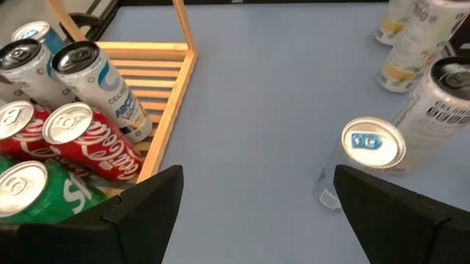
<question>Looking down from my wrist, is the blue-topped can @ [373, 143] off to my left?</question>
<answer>No.</answer>
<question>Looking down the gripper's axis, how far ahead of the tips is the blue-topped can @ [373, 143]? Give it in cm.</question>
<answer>9.1 cm.</answer>
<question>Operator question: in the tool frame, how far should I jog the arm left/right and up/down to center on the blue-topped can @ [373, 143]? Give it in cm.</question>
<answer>10.6 cm to the right / 2.1 cm down.</answer>
